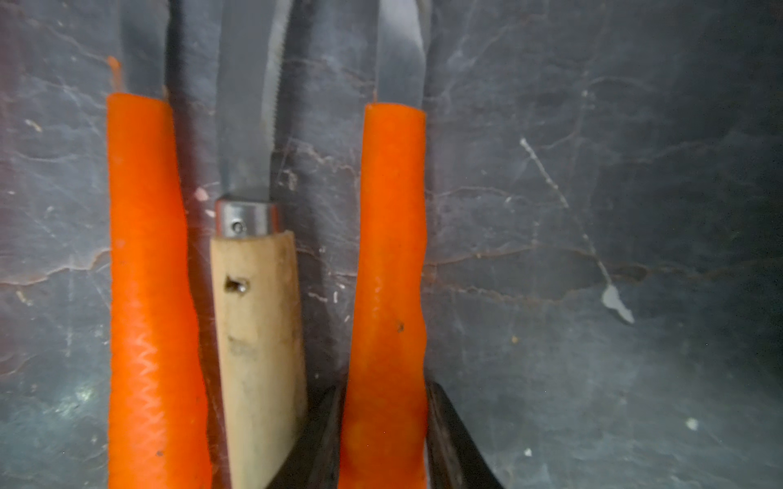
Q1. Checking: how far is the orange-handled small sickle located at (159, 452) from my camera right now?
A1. 0.080 meters

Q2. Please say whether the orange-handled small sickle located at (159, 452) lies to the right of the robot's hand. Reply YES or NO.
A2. NO

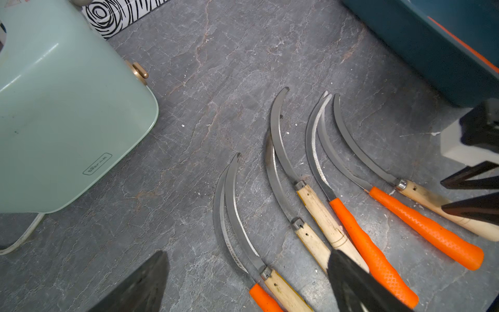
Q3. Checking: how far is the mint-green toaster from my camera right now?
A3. 0.181 meters

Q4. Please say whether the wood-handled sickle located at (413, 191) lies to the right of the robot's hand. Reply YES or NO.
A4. YES

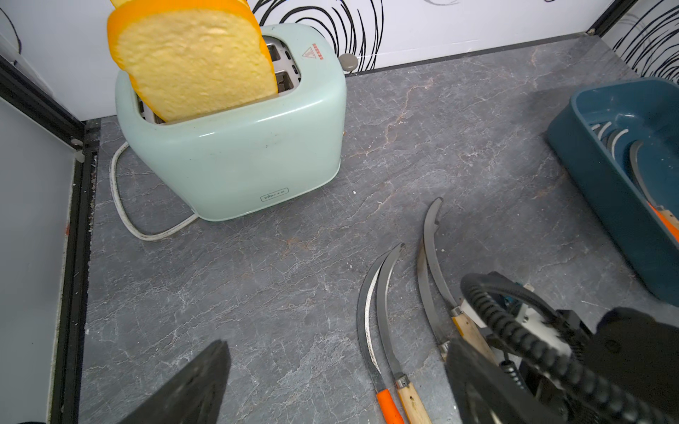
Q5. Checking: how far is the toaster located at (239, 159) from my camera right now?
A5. 0.244 meters

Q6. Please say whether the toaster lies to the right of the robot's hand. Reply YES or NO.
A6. NO

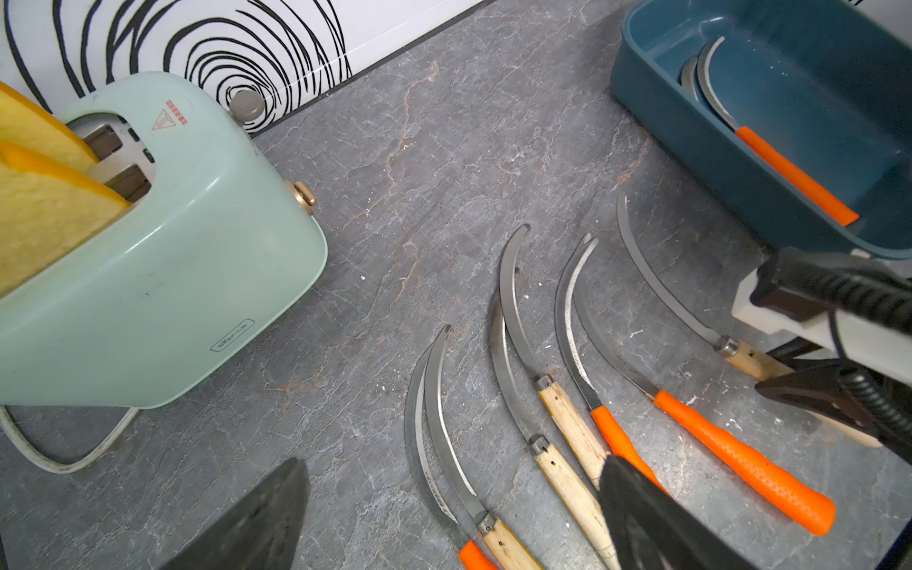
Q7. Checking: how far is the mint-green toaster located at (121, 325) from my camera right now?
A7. 0.204 meters

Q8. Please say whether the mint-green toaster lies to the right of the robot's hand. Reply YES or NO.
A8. NO

